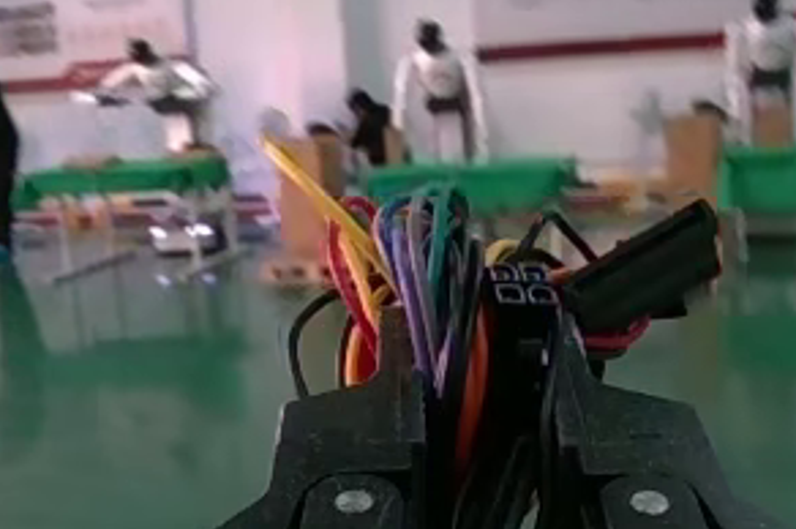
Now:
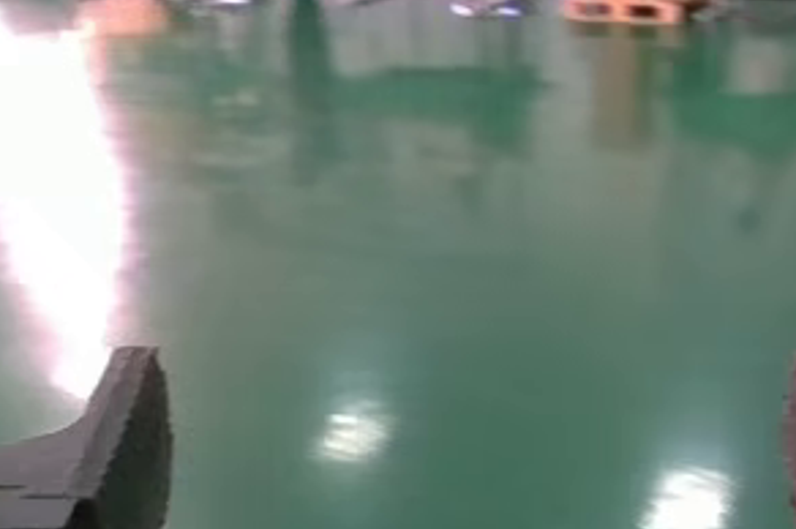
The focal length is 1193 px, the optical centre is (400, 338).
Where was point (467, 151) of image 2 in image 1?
[179, 414]
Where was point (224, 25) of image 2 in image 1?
out of view
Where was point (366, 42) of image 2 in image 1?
[71, 317]
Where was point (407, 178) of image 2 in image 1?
[122, 448]
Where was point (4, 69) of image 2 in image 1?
out of view
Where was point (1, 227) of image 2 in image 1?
out of view
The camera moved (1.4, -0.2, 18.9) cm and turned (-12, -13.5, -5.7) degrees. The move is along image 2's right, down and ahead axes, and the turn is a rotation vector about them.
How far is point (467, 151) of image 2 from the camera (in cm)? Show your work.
In image 1: (179, 414)
Lens distortion: small
Corrected for the turn = (179, 414) rotated by (12, 13.5, 5.7) degrees = (469, 155)
Parallax in y = 155 − 151 = 4 px, too small to triangulate
Depth by eye ≈ 472.6 cm
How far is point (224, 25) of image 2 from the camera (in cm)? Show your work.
In image 1: out of view, so can't triangulate
Depth by eye ≈ 747.4 cm
